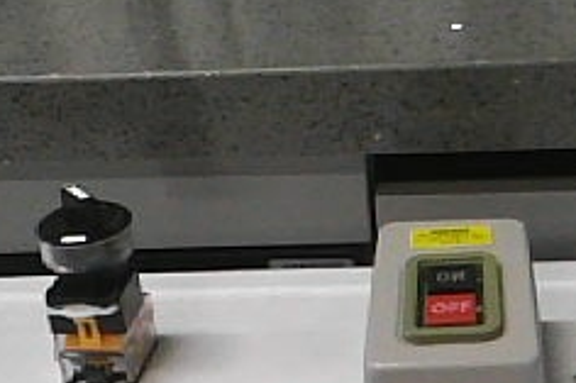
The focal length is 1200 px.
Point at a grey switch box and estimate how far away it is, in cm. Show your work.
Pixel: (452, 367)
Endpoints: (367, 352), (540, 352)
Apparent size = 540 - 367 = 173 px
True size ≈ 5.5 cm
Depth = focal length * true size / apparent size = 1200 * 5.5 / 173 = 38.2 cm
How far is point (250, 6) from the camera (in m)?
0.578
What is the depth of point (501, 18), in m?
0.536
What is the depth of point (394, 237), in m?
0.450
